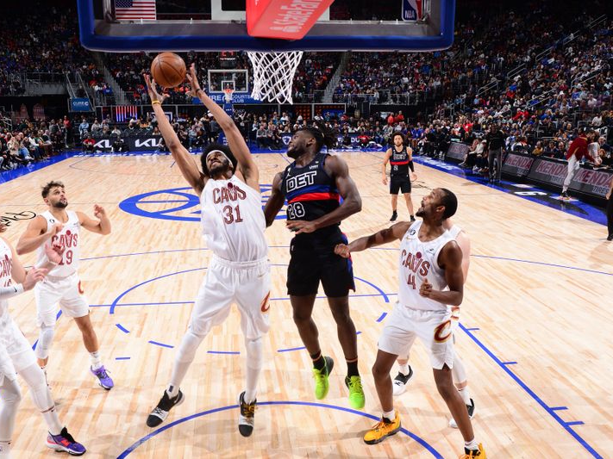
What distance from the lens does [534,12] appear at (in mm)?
31526

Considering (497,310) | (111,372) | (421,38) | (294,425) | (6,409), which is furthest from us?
(421,38)

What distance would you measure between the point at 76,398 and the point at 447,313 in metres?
3.13

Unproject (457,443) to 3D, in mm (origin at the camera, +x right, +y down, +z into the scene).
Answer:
(1083, 1541, 4099)

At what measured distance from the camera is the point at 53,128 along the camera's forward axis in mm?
26017

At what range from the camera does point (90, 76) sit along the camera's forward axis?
3108 centimetres

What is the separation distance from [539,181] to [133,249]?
37.5 ft

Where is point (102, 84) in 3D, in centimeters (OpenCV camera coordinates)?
(-1100, -779, 3036)

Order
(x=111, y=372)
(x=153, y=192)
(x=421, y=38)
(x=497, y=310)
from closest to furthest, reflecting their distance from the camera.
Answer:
(x=111, y=372)
(x=497, y=310)
(x=421, y=38)
(x=153, y=192)

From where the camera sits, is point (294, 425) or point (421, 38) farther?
point (421, 38)

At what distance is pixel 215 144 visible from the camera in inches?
168

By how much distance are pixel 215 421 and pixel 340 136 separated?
2462 cm

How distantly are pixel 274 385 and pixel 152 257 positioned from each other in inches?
184

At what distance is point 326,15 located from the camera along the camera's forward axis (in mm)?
8234

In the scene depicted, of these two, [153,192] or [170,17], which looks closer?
[170,17]

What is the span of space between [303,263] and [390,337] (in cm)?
90

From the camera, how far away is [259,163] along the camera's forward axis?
69.7 feet

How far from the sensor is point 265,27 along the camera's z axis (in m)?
7.39

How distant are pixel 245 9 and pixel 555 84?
1971 cm

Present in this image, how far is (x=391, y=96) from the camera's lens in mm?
31580

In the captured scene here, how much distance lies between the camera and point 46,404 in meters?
3.79

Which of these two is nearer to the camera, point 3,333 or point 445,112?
point 3,333

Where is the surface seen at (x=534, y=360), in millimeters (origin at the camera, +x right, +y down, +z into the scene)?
(2170, 1246, 5441)
